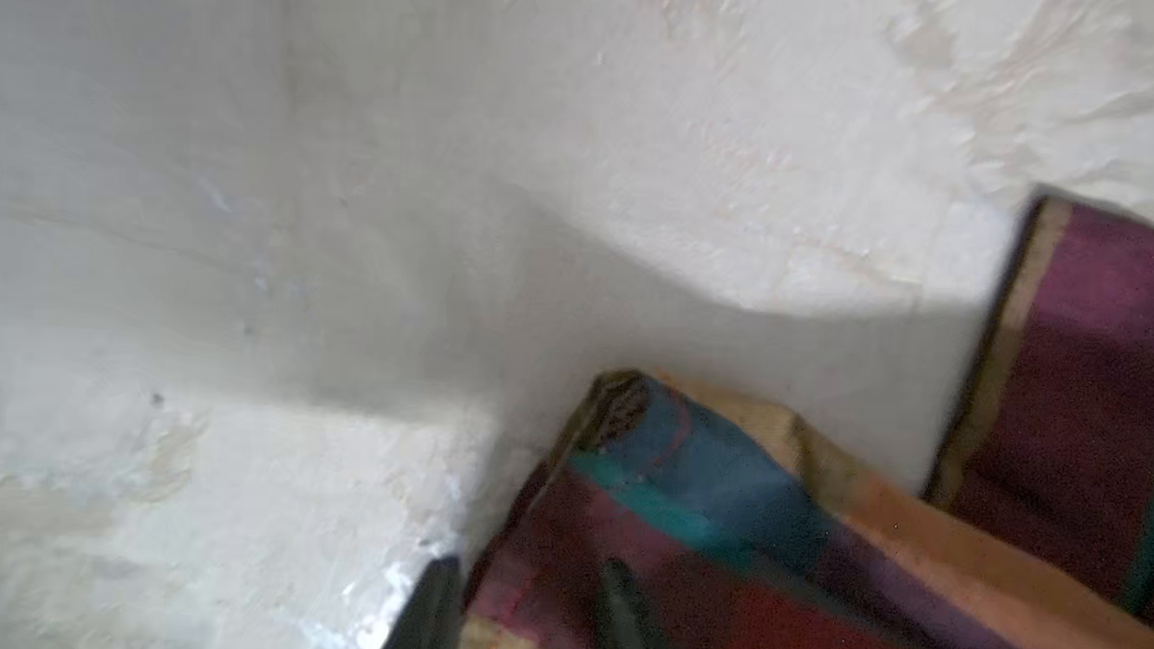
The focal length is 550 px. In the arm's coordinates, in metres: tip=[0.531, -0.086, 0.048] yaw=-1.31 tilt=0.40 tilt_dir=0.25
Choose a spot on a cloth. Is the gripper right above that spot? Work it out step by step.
Cloth: pixel (1141, 451)
Going straight down, the gripper lands at: (518, 511)
Gap right in the picture ≈ 0.131 m
Gap up in the picture ≈ 0.016 m
Picture right, in the arm's axes = (cos(yaw), sin(yaw)) = (cos(-1.31), sin(-1.31)) = (0.258, -0.966)
Picture up, in the arm's axes = (-sin(yaw), cos(yaw)) = (0.966, 0.258)
Move = gap right × picture right + gap up × picture up = 0.131 × (0.258, -0.966) + 0.016 × (0.966, 0.258) = (0.049, -0.122) m
New position = tip + move = (0.531, -0.086) + (0.049, -0.122) = (0.580, -0.208) m
Distance to move = √(0.049² + (-0.122)²) = 0.131 m
Lined up (within 0.02 m)? 0.131 ≥ 0.02, so no
